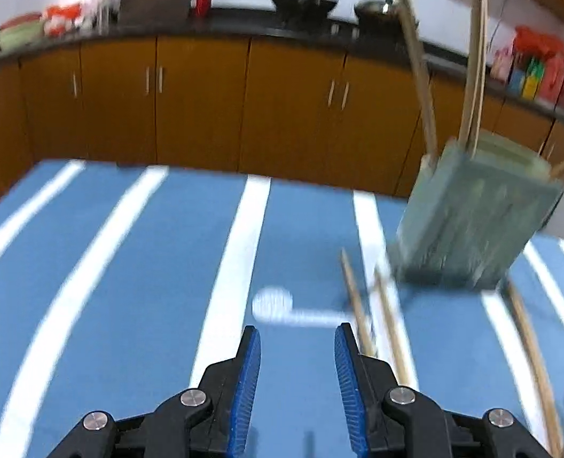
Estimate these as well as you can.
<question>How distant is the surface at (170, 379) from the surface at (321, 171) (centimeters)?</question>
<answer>136.8 centimeters</answer>
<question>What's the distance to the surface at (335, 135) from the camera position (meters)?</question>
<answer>1.378 meters</answer>
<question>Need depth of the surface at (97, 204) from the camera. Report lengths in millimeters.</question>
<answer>329 millimeters</answer>
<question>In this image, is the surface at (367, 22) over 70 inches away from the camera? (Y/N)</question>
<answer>N</answer>
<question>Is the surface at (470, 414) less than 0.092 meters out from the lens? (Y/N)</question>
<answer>N</answer>
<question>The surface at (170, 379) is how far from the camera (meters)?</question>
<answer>0.192 meters</answer>
